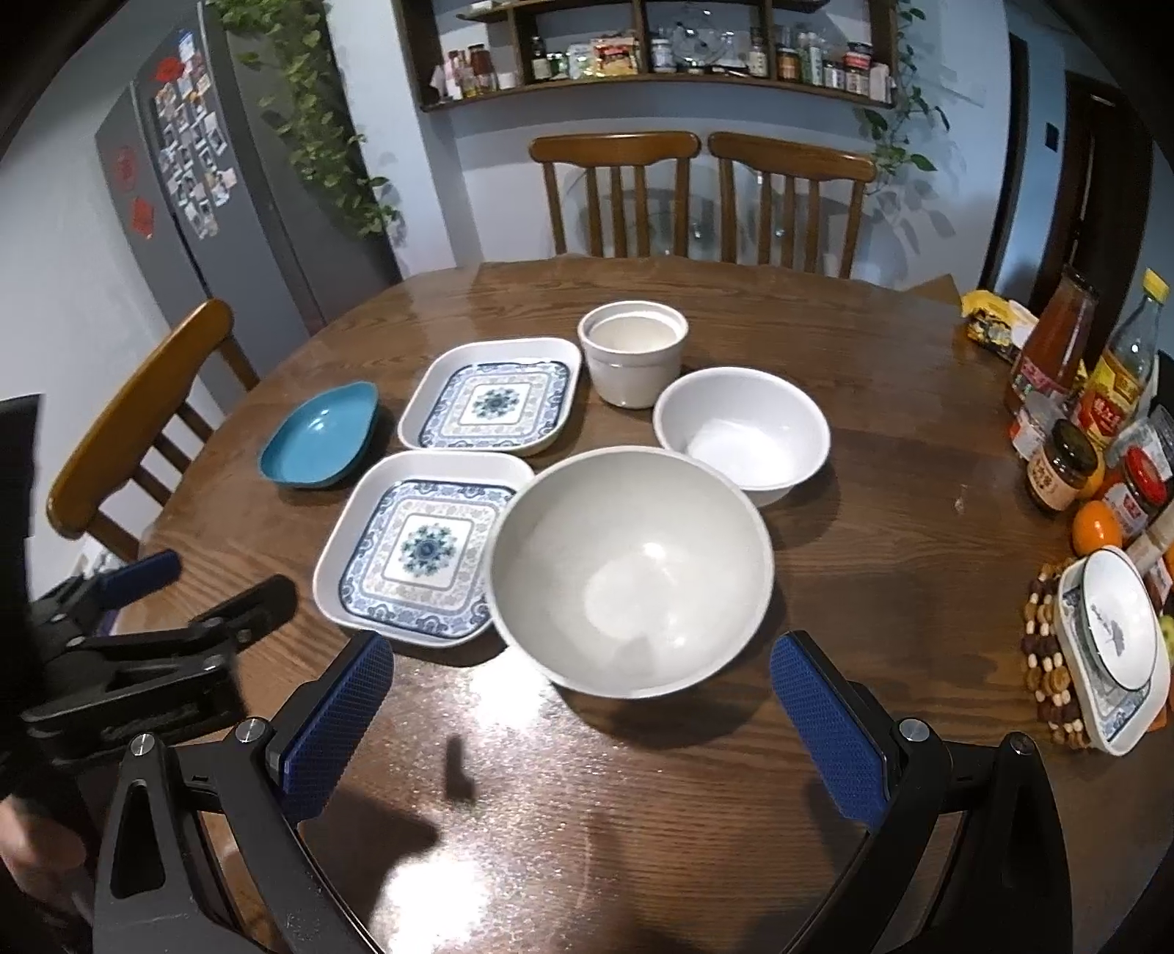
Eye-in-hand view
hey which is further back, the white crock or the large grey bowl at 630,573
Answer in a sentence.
That's the white crock.
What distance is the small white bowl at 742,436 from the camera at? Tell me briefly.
Estimated at 12.4 inches.
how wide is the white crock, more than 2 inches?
Yes.
